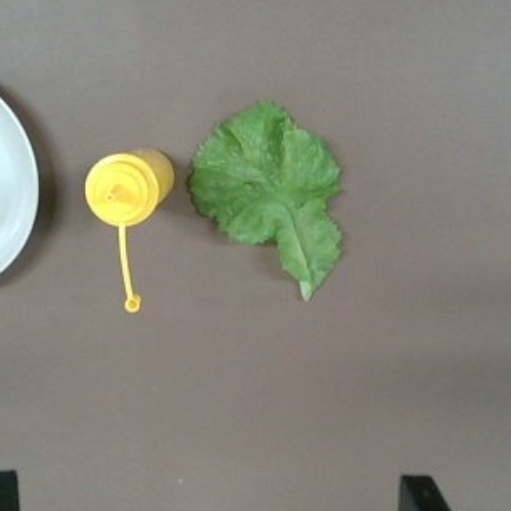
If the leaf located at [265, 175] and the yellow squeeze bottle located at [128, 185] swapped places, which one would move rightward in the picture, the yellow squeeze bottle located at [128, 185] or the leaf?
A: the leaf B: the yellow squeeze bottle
B
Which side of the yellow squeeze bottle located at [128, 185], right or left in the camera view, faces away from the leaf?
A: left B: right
A
